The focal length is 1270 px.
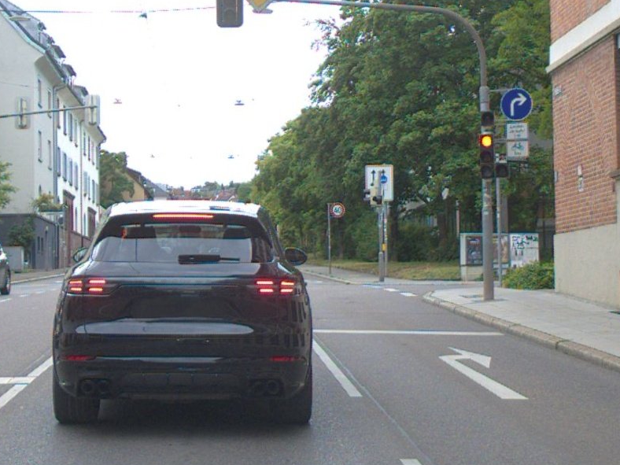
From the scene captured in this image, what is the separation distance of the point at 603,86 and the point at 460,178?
82.0 feet

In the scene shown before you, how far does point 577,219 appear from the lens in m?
23.7

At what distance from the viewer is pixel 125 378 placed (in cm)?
882

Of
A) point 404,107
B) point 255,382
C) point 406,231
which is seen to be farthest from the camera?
point 406,231

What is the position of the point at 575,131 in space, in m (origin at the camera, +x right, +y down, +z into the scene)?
(4.92, -1.78, 23.81)

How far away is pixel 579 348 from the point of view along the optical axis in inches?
614

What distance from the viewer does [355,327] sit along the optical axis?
19.7 meters

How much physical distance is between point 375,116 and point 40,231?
30573 mm

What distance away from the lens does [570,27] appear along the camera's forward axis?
944 inches

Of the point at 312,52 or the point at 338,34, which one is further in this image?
the point at 312,52

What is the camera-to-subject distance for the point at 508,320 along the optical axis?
19.6 meters

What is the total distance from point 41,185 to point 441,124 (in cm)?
3363

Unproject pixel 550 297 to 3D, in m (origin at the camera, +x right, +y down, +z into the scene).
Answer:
(4.43, 1.15, 23.72)

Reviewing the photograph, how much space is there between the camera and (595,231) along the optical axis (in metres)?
22.6

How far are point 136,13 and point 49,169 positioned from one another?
1856 inches

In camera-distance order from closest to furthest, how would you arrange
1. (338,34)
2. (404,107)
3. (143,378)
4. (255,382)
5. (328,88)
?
(143,378), (255,382), (404,107), (338,34), (328,88)

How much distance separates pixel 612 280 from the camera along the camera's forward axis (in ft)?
70.9

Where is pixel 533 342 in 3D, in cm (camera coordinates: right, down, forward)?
(300, 141, 1728)

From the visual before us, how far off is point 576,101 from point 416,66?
85.1 feet

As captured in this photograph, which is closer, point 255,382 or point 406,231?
point 255,382

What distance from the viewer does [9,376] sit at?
12.8 m

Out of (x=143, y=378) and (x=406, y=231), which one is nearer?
(x=143, y=378)

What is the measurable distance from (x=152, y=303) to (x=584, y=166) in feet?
51.1
